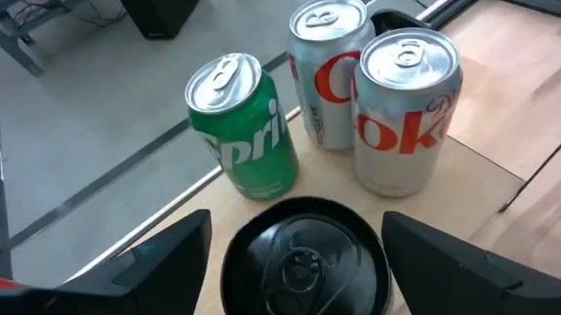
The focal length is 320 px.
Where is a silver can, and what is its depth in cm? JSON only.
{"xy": [407, 81], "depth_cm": 17.6}
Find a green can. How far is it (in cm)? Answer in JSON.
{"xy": [238, 120], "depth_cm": 20.4}
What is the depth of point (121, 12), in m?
2.453
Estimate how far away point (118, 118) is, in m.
1.823
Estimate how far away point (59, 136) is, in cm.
188.0
